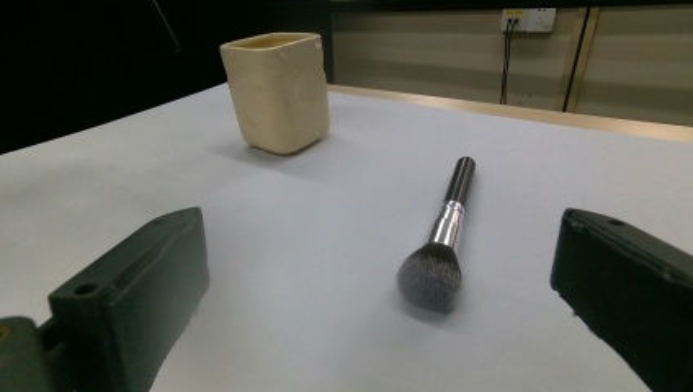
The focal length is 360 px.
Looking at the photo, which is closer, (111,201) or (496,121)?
(111,201)

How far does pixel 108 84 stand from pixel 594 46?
144.3 cm

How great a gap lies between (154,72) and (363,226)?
826mm

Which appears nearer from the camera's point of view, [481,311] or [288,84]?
[481,311]

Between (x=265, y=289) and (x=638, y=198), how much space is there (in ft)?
0.89

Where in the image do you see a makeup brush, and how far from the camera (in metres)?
[442, 237], 0.216 metres

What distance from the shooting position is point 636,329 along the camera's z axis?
2.54 inches

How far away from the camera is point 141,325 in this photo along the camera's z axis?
61 mm

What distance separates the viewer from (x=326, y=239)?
0.828ft

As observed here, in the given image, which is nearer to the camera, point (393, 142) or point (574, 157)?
point (574, 157)

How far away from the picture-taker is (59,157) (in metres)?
0.43

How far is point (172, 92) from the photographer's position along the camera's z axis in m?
0.90

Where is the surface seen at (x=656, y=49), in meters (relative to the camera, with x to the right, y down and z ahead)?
(0.967, -0.454, 1.101)

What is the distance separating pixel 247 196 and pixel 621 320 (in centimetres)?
28.2

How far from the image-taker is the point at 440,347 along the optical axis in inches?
6.84

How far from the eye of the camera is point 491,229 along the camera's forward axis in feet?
0.80

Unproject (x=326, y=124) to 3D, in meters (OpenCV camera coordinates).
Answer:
(-0.022, -0.078, 0.395)

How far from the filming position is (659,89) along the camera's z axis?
1.14 metres
